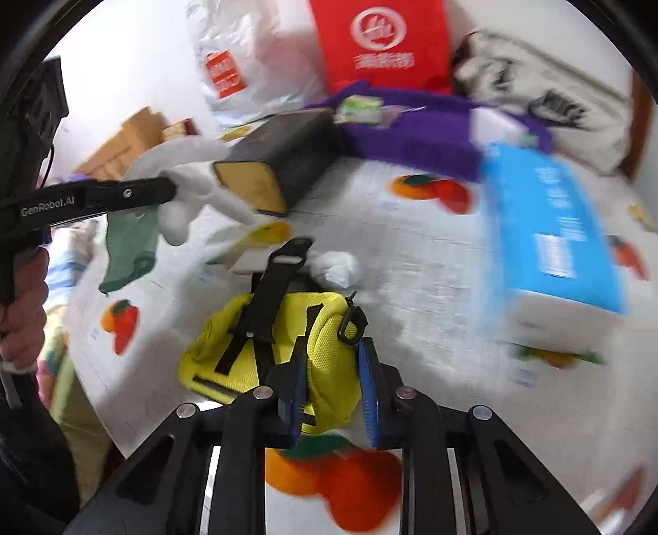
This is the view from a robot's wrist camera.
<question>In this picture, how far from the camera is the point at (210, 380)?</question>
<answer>13.3 cm</answer>
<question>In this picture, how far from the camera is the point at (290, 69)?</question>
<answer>33.8 cm</answer>
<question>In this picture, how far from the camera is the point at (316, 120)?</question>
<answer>21.7 cm</answer>
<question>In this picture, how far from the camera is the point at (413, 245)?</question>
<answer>18.5 cm</answer>
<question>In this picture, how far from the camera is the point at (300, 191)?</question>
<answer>22.7 cm</answer>
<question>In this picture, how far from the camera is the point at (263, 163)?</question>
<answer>18.0 cm</answer>
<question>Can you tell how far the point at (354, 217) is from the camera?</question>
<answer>21.3 cm</answer>
